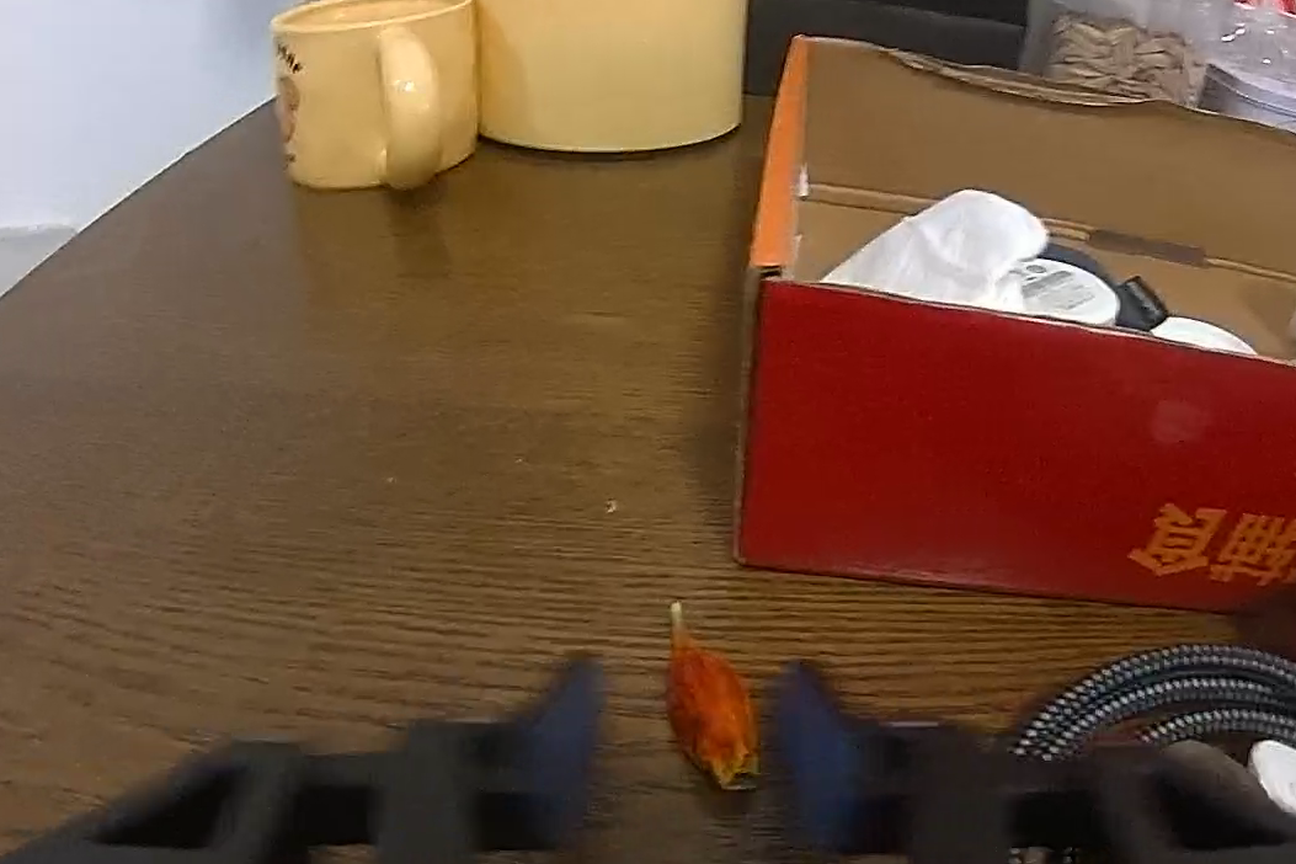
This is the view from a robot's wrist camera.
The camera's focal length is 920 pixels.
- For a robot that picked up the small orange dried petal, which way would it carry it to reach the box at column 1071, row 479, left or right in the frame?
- Right
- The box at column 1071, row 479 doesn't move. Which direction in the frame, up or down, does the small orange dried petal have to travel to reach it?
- Up
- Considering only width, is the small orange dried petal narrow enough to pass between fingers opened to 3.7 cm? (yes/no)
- Yes
